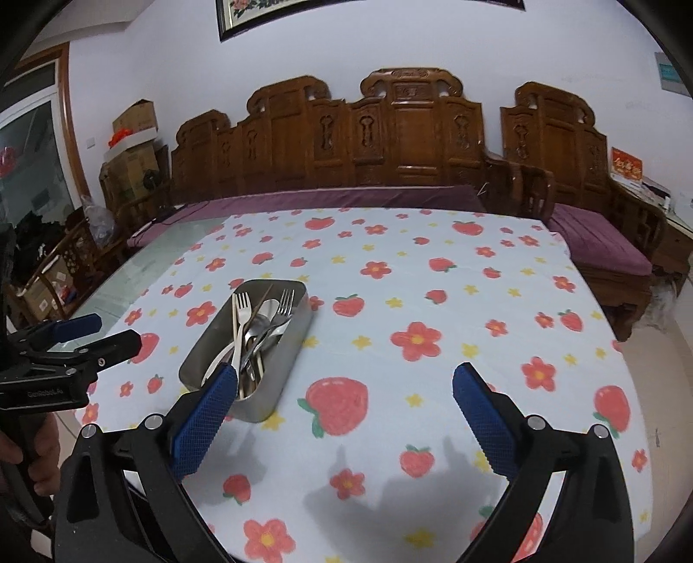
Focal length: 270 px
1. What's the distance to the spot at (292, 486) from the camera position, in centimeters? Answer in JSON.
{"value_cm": 21.3}
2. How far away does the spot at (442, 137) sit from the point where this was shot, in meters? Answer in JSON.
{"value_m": 1.094}
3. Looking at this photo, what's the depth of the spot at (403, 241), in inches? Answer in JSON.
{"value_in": 22.5}
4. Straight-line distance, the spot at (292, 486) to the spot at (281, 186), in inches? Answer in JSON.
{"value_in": 59.3}
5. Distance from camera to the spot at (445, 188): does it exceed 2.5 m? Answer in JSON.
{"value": false}
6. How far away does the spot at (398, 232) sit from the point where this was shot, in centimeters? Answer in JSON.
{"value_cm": 60.6}
